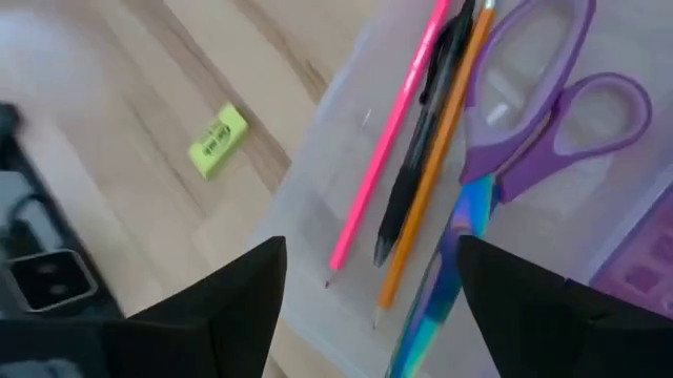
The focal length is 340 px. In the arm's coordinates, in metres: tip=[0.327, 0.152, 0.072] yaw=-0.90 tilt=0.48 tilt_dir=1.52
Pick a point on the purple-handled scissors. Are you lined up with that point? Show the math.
Purple-handled scissors: at (517, 155)
Spot straight below the gripper: (408, 220)
Offset right in the picture ≈ 0.048 m
Offset up in the picture ≈ 0.032 m
Picture right, in the arm's axes = (cos(yaw), sin(yaw)) = (cos(-0.90), sin(-0.90)) = (0.622, -0.783)
Picture up, in the arm's axes = (-sin(yaw), cos(yaw)) = (0.783, 0.622)
Move = offset right · picture right + offset up · picture up = 0.048 · (0.622, -0.783) + 0.032 · (0.783, 0.622) = (0.055, -0.018) m
New position = tip + move = (0.327, 0.152) + (0.055, -0.018) = (0.382, 0.134) m
Distance to move = √(0.055² + (-0.018)²) = 0.058 m
Lined up (within 0.02 m)? 0.058 ≥ 0.02, so no
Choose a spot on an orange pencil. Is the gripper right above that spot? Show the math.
Orange pencil: at (459, 87)
Spot straight below the gripper: (408, 220)
Offset right in the picture ≈ 0.023 m
Offset up in the picture ≈ 0.066 m
Picture right, in the arm's axes = (cos(yaw), sin(yaw)) = (cos(-0.90), sin(-0.90)) = (0.622, -0.783)
Picture up, in the arm's axes = (-sin(yaw), cos(yaw)) = (0.783, 0.622)
Move = offset right · picture right + offset up · picture up = 0.023 · (0.622, -0.783) + 0.066 · (0.783, 0.622) = (0.066, 0.023) m
New position = tip + move = (0.327, 0.152) + (0.066, 0.023) = (0.393, 0.175) m
Distance to move = √(0.066² + 0.023²) = 0.070 m
Lined up (within 0.02 m)? 0.070 ≥ 0.02, so no
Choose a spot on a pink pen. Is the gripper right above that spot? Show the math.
Pink pen: at (403, 101)
Spot straight below the gripper: (408, 220)
Offset right in the picture ≈ -0.004 m
Offset up in the picture ≈ 0.061 m
Picture right, in the arm's axes = (cos(yaw), sin(yaw)) = (cos(-0.90), sin(-0.90)) = (0.622, -0.783)
Picture up, in the arm's axes = (-sin(yaw), cos(yaw)) = (0.783, 0.622)
Move = offset right · picture right + offset up · picture up = -0.004 · (0.622, -0.783) + 0.061 · (0.783, 0.622) = (0.045, 0.041) m
New position = tip + move = (0.327, 0.152) + (0.045, 0.041) = (0.372, 0.193) m
Distance to move = √(0.045² + 0.041²) = 0.061 m
Lined up (within 0.02 m)? 0.061 ≥ 0.02, so no
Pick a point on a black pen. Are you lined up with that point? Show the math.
Black pen: at (454, 37)
Spot straight below the gripper: (408, 220)
Offset right in the picture ≈ 0.021 m
Offset up in the picture ≈ 0.091 m
Picture right, in the arm's axes = (cos(yaw), sin(yaw)) = (cos(-0.90), sin(-0.90)) = (0.622, -0.783)
Picture up, in the arm's axes = (-sin(yaw), cos(yaw)) = (0.783, 0.622)
Move = offset right · picture right + offset up · picture up = 0.021 · (0.622, -0.783) + 0.091 · (0.783, 0.622) = (0.084, 0.040) m
New position = tip + move = (0.327, 0.152) + (0.084, 0.040) = (0.411, 0.192) m
Distance to move = √(0.084² + 0.040²) = 0.093 m
Lined up (within 0.02 m)? 0.093 ≥ 0.02, so no
